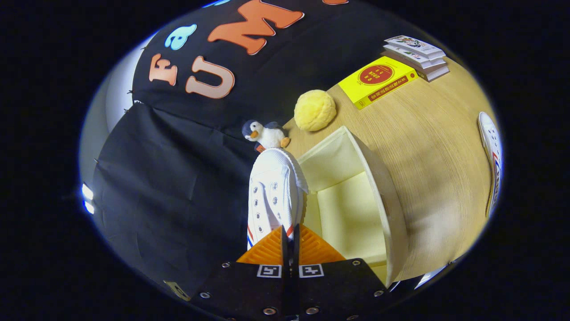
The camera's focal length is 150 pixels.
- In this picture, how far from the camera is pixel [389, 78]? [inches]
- 10.3 in from the camera.
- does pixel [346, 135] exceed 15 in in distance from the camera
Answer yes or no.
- No
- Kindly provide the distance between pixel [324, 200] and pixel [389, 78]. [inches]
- It's about 16.9 in.
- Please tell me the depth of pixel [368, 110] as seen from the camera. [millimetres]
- Somewhere near 342 mm.
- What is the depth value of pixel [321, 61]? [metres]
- Roughly 0.464 m.
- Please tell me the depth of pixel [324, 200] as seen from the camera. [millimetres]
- Its depth is about 322 mm.
